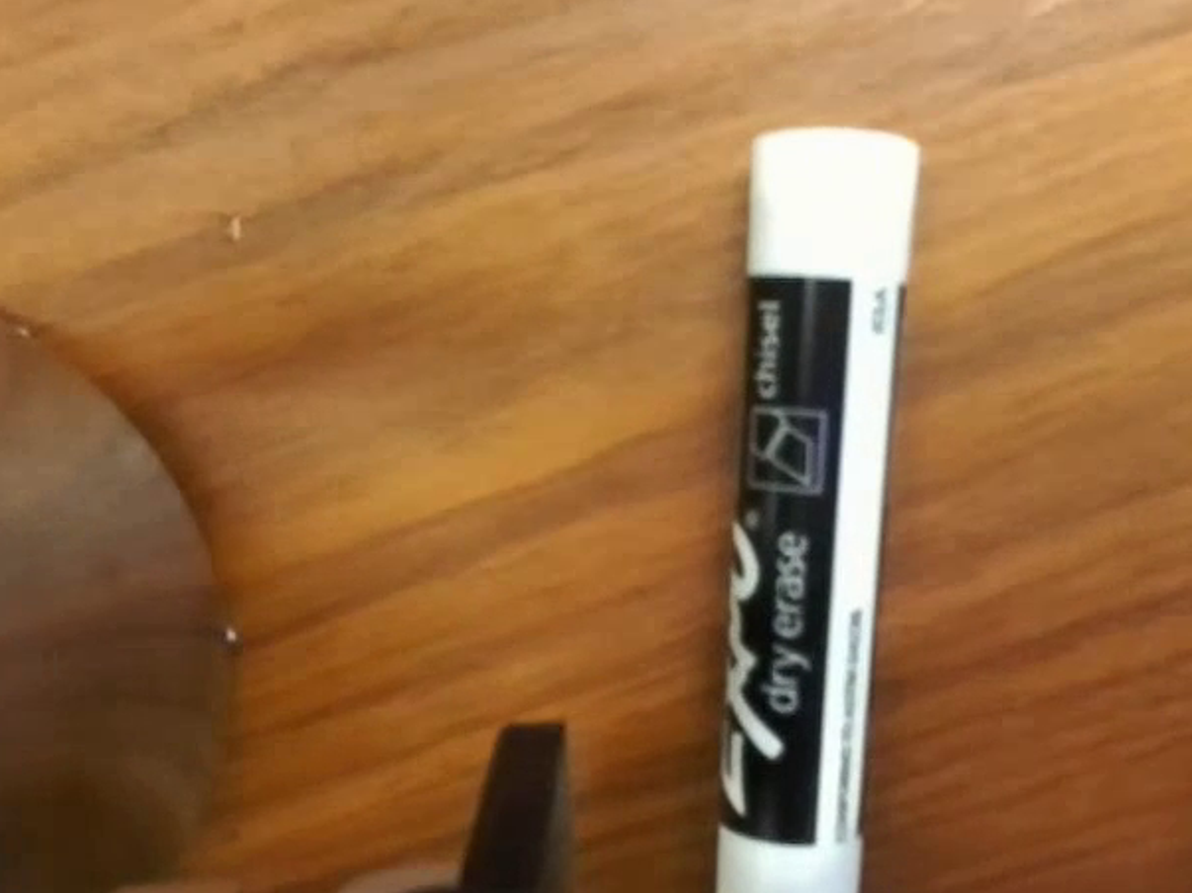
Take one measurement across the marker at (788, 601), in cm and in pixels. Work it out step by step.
Physical size ≈ 1.7 cm
Opposite edges: (729, 597), (876, 609)
Size in the image = √((876 - 729)² + (609 - 597)²) = 147 px
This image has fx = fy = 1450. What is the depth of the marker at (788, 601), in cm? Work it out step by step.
Distance = focal length × physical size / size in the image = 1450 × 1.7 / 147 = 16.8 cm
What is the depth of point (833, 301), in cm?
15.9
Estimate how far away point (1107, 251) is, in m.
0.171
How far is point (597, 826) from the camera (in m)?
0.184
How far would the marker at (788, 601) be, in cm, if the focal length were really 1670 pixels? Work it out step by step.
Distance = focal length × physical size / size in the image = 1670 × 1.7 / 147 = 19.3 cm
